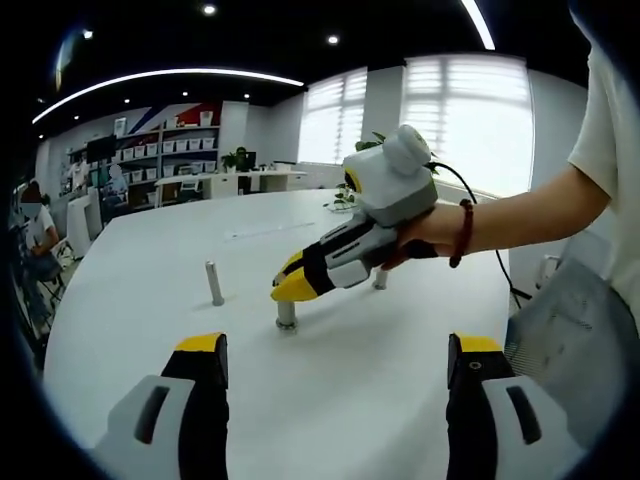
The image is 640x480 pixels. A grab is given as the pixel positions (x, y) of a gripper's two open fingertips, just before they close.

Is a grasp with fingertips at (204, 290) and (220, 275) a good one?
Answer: Yes

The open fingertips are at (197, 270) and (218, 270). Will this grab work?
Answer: No

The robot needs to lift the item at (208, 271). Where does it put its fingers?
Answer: [[204, 294], [223, 273]]

